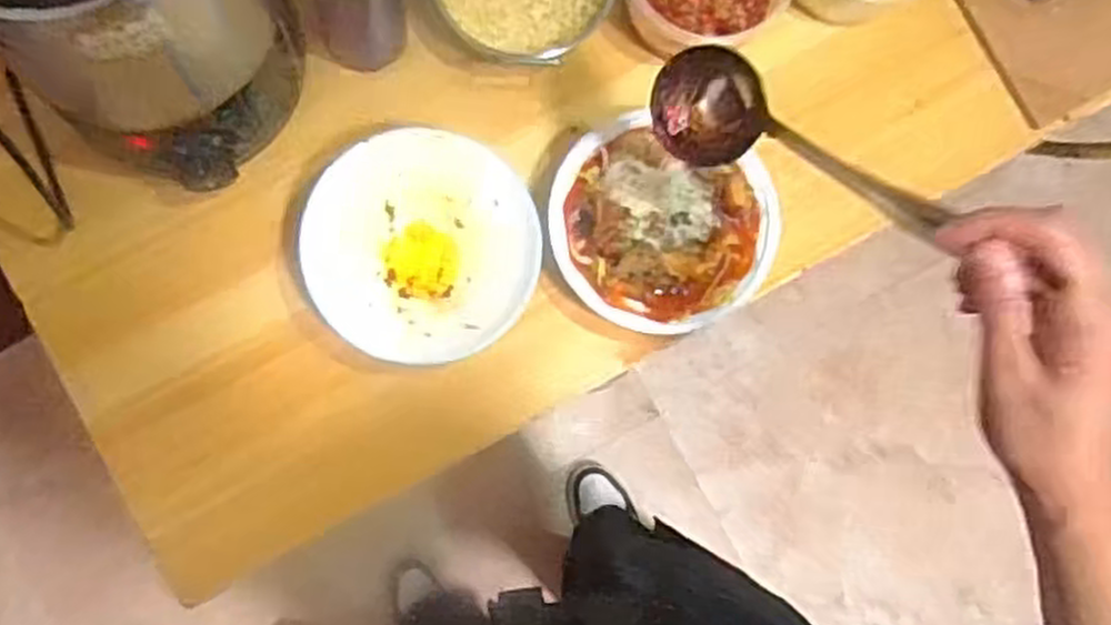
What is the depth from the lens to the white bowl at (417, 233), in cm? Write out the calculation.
Edges: (293, 247), (543, 247)
Actual size parallel to the image plane ~ 18.9 cm
Size in pixels = 543 - 293 = 250 px
Focal length ~ 880 px
Depth = focal length * actual size / size in pixels = 880 * 18.9 / 250 = 66.5 cm
